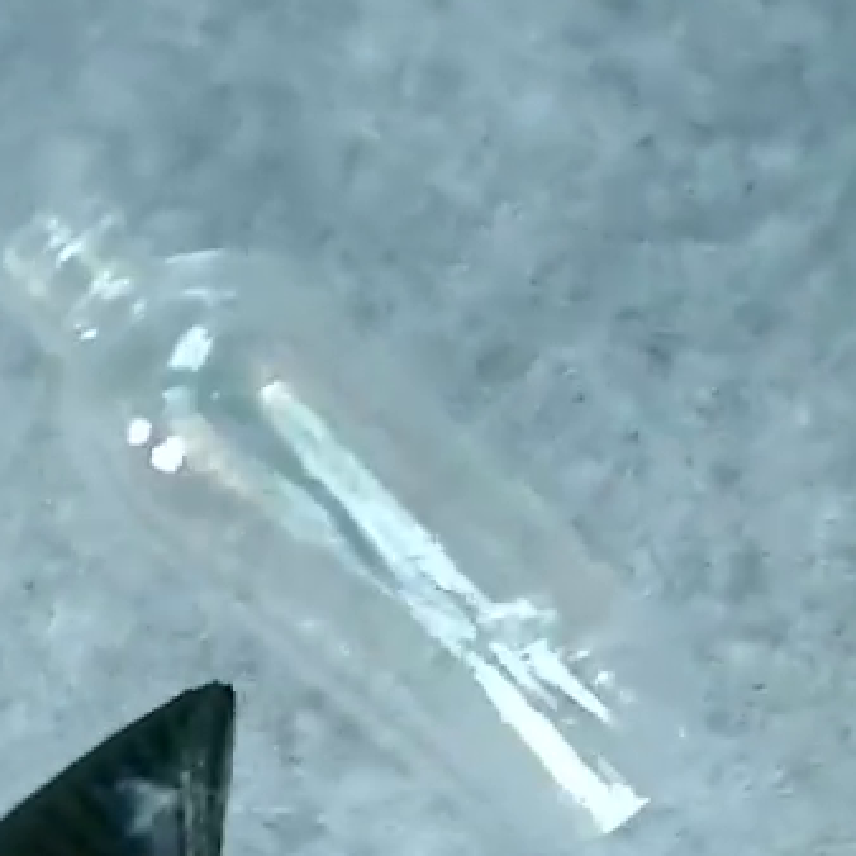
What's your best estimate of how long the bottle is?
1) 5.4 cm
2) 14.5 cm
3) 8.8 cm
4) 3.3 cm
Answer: 2) 14.5 cm
